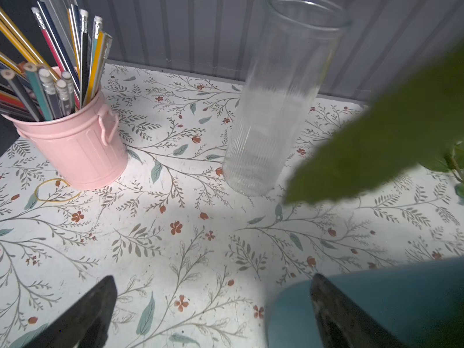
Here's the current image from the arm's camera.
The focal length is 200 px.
In the image, the pencil bucket near column 77, row 140 is, relative to the floral-print table covering near column 201, row 250, on the left.
In image terms, the vertical direction the floral-print table covering near column 201, row 250 must move to reach the pencil bucket near column 77, row 140 is up.
